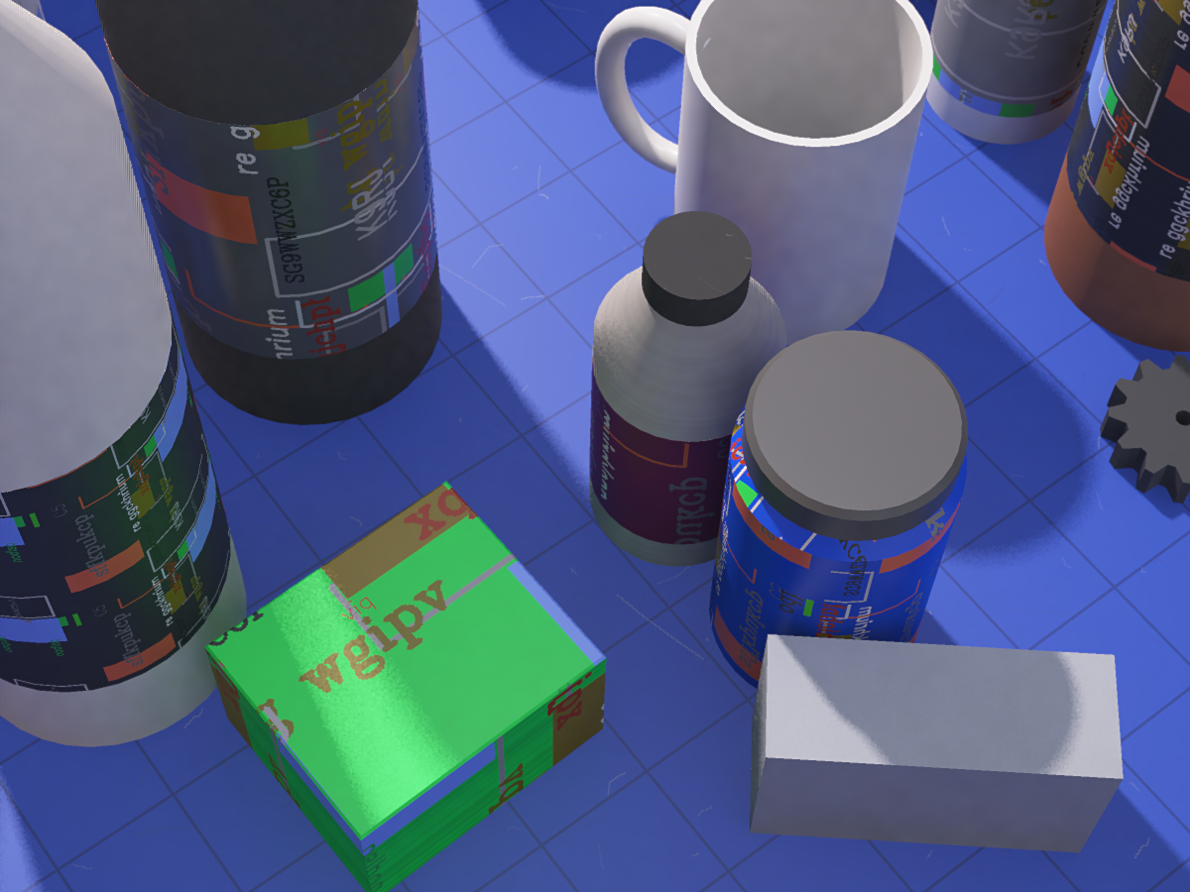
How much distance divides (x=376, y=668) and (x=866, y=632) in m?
0.140

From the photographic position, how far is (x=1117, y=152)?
680 millimetres

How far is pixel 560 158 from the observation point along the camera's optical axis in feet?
2.543

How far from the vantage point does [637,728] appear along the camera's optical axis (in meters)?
0.662

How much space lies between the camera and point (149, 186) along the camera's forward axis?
25.18 inches

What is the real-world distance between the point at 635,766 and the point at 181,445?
17.7 cm

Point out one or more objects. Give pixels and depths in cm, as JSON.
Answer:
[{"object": "mug", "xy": [778, 181], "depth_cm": 66.0}, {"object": "box", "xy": [410, 687], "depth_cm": 61.1}]

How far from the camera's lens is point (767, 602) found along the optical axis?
615 mm

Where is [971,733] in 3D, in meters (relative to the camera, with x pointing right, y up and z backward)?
(0.104, -0.080, -0.600)

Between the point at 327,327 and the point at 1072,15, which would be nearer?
the point at 327,327

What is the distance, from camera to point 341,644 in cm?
61.7

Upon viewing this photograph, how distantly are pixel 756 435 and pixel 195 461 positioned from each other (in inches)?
5.97

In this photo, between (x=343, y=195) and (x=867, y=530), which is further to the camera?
(x=343, y=195)

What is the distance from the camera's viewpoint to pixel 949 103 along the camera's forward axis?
77.7 cm

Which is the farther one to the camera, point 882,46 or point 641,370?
point 882,46

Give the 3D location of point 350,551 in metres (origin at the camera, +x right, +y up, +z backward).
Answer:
(-0.072, -0.031, -0.633)

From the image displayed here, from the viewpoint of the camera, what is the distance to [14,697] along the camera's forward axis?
633mm

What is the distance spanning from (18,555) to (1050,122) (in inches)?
16.17
